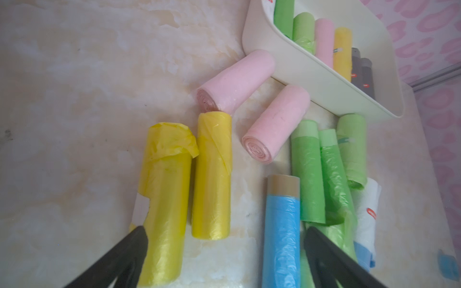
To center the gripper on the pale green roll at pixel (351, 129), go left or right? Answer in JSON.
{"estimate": "right"}
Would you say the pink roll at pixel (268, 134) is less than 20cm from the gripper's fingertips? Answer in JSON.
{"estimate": true}
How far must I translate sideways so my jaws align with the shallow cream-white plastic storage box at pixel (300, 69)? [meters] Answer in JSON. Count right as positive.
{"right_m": 0.122}
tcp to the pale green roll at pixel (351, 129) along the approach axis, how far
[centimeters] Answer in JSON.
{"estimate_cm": 22.2}
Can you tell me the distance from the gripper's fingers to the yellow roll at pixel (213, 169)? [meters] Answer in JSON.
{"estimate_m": 0.082}
